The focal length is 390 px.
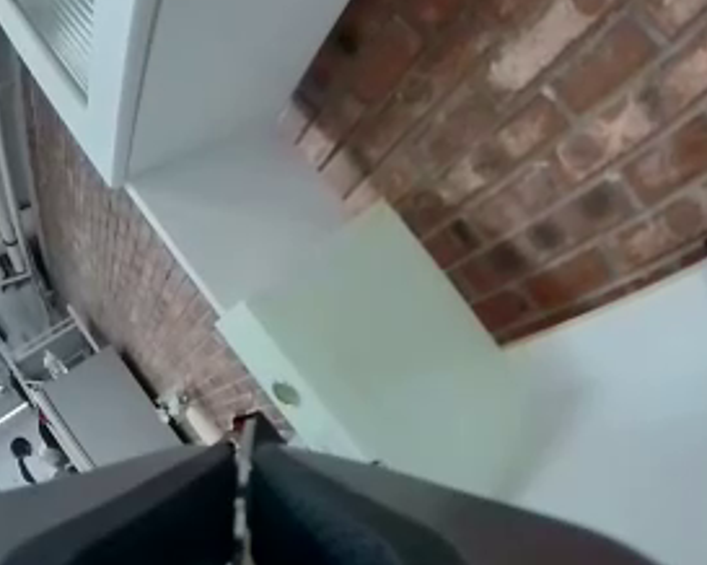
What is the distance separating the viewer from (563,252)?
0.479 meters

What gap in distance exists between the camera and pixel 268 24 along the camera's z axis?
1.039 feet

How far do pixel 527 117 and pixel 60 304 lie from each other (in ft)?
12.794

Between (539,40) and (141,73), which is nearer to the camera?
(141,73)

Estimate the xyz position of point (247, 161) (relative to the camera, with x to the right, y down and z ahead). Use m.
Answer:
(-0.130, -0.153, 0.463)

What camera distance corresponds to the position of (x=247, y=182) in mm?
451

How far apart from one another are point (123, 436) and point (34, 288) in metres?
1.958

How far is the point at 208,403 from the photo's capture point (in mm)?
1596

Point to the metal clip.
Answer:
(242, 439)

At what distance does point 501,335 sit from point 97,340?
111.39 inches

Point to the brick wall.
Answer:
[661, 29]

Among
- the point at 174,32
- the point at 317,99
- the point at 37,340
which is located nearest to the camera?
the point at 174,32

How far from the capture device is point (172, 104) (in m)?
0.315

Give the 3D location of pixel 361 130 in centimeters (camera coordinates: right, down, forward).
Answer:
(1.7, -21.5, 54.0)

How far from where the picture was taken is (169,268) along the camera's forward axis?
1.151m

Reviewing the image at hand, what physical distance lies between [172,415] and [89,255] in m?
0.926

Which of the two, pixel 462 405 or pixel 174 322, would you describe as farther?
pixel 174 322

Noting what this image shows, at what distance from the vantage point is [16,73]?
1190 millimetres

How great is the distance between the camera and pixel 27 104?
4.226 feet
